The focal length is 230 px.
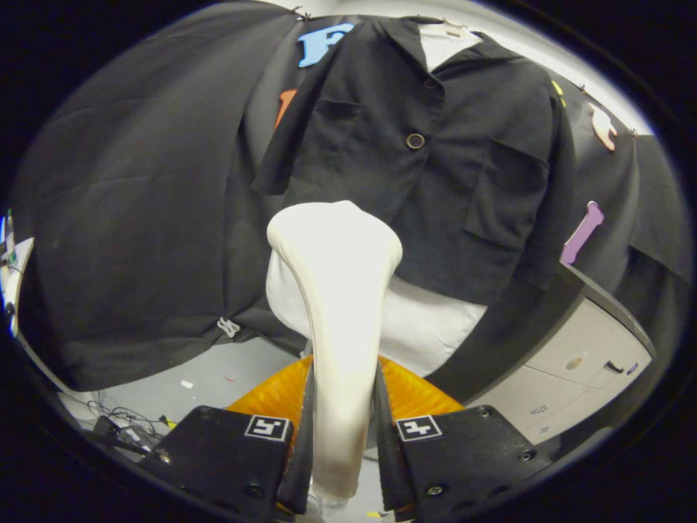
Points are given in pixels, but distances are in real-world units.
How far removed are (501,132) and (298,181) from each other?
1.002ft

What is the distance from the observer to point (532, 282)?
257mm

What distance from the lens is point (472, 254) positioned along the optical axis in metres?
0.265

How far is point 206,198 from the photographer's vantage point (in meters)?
0.799

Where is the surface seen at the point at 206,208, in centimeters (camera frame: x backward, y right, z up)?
(-82.3, -59.2, 25.4)

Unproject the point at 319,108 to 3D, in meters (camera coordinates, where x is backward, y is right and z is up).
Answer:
(-0.282, -0.045, 0.269)

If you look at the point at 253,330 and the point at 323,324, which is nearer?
the point at 323,324

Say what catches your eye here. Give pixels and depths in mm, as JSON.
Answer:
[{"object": "dark jacket", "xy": [430, 167], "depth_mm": 256}, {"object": "white mannequin torso", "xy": [420, 327], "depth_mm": 323}, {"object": "garment steamer", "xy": [337, 305], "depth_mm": 124}, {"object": "grey floor", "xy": [220, 378], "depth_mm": 842}]

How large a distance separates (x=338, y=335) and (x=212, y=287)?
1.170 m

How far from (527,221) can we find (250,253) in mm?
1193

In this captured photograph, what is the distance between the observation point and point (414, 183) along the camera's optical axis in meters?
0.267

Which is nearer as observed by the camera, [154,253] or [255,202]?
[154,253]

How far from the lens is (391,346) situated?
0.345 meters

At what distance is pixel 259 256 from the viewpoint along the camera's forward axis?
1.216 metres

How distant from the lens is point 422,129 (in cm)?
24.0

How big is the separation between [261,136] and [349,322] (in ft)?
3.096

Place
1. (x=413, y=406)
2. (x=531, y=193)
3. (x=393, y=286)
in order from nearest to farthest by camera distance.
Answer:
(x=413, y=406), (x=531, y=193), (x=393, y=286)

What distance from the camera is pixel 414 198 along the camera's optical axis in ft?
0.902
